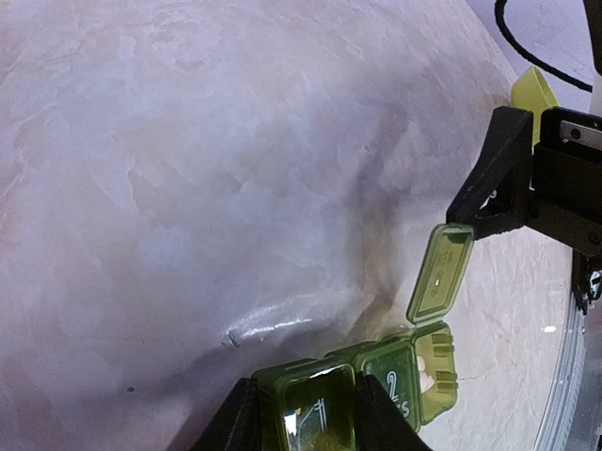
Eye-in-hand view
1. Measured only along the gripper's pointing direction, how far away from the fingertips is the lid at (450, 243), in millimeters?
The lid at (450, 243) is 39 mm ahead.
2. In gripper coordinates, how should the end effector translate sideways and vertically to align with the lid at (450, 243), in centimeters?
Move 5.5 cm to the right and 3.0 cm up.
